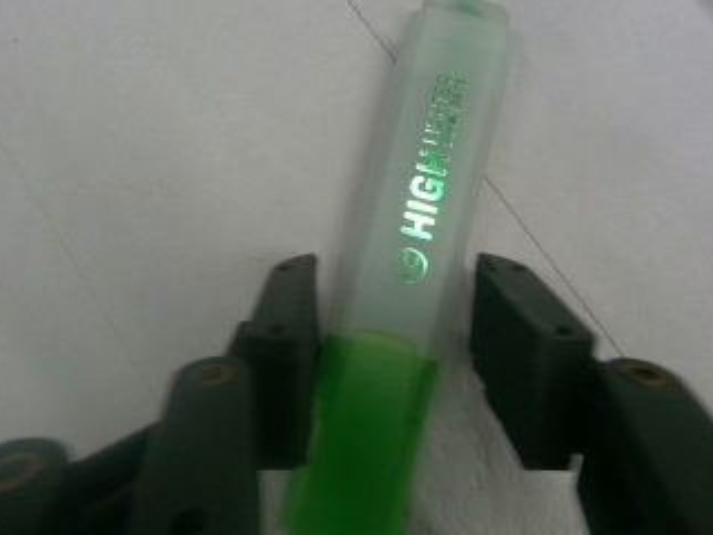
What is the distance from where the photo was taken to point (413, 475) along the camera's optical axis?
0.11 meters

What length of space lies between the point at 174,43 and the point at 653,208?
125 mm

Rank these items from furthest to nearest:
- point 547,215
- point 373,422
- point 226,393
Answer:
point 547,215
point 373,422
point 226,393

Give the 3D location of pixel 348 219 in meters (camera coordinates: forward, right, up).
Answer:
(0.115, -0.002, 0.011)

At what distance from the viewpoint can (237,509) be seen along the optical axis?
0.05m

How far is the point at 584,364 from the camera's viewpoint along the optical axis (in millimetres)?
71

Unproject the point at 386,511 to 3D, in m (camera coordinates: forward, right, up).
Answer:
(0.092, 0.006, -0.047)

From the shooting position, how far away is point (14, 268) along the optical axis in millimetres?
113

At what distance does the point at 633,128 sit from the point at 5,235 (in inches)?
6.07

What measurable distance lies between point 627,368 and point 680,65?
93 millimetres

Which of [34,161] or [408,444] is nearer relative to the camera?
[408,444]

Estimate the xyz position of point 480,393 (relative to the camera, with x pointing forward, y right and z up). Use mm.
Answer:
(109, 28, -28)

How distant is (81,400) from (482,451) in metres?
0.09

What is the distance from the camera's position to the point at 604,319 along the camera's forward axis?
0.11 m

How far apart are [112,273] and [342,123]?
65 millimetres

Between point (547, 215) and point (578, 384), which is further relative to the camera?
point (547, 215)

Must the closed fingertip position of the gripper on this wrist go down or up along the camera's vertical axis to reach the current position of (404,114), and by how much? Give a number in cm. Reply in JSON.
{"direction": "up", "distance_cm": 4.1}

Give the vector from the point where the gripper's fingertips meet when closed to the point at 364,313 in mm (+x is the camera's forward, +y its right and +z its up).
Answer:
(-15, -6, -1)

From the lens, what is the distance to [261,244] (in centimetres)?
11.4

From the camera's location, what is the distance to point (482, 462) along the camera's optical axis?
107mm

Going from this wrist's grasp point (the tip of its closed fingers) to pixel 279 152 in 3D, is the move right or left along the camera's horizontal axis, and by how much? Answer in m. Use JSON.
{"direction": "left", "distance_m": 0.027}

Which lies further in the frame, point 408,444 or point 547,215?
point 547,215

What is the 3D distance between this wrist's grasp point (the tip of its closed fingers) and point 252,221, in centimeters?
3.8

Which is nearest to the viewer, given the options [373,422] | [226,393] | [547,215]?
[226,393]

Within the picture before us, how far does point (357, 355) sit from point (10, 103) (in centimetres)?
10.7

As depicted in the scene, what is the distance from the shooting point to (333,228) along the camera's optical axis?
0.376 ft

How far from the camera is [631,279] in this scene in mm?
112
